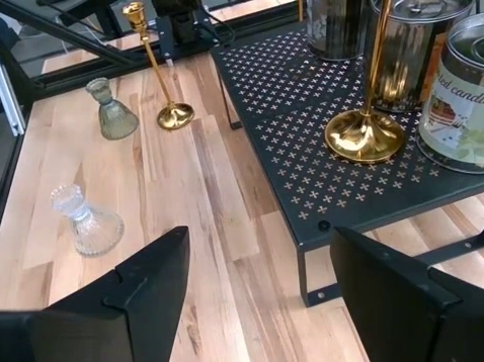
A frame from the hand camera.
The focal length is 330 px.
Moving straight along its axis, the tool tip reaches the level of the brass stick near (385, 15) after 14.6 cm.
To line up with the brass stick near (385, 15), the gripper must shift right.
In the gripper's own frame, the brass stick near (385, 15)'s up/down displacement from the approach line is 8.4 cm up.
